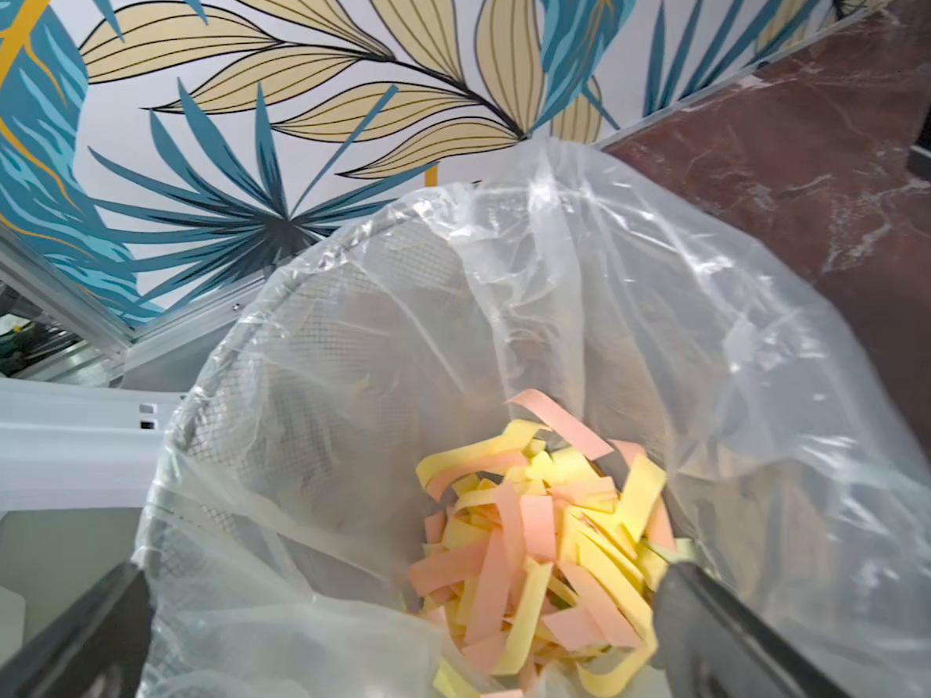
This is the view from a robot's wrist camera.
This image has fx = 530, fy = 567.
Q: How distant is the plastic-lined bin at pixel (191,413) from the gripper fingertips? Roughly is fine.
A: 154 mm
